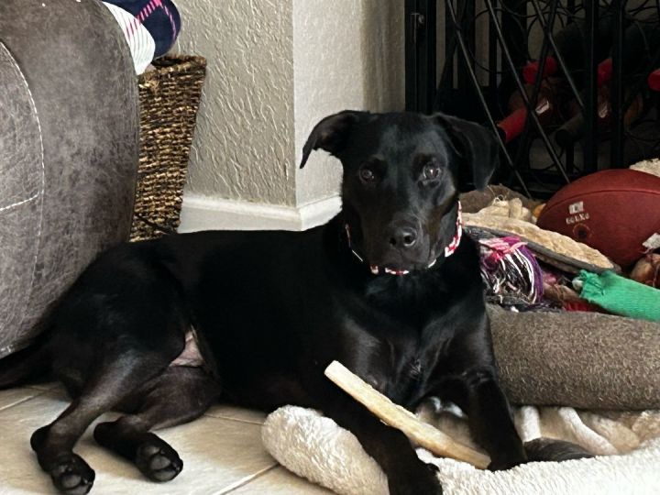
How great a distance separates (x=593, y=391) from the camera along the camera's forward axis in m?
2.18

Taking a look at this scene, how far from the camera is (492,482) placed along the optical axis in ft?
5.78

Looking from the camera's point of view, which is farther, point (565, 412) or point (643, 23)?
point (643, 23)

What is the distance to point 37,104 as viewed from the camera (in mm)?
2371

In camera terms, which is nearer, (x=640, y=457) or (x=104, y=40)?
(x=640, y=457)

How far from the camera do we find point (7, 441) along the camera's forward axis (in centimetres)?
225

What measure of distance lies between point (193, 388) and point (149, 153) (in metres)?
1.16

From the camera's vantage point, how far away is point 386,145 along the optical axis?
6.97ft

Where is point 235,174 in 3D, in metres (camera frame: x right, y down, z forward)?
(-0.30, -0.23, 3.44)

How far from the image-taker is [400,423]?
1.99 metres

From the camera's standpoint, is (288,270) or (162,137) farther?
(162,137)

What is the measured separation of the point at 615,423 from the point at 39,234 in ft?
4.16

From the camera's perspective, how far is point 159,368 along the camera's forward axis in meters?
2.30

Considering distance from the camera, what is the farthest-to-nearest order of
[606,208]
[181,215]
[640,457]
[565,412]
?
[181,215] → [606,208] → [565,412] → [640,457]

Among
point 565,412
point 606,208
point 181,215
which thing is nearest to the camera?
point 565,412

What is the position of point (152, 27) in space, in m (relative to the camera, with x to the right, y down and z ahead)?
(-0.51, -0.63, 3.17)

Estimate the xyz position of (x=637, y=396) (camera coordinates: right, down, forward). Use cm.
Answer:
(59, 29, 213)

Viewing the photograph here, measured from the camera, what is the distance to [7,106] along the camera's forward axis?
7.52 feet

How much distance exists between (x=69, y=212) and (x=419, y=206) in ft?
2.80

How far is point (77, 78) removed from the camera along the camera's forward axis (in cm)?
248

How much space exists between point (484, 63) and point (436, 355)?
6.23 ft

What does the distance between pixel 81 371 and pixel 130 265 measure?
262mm

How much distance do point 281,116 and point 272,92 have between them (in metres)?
0.08
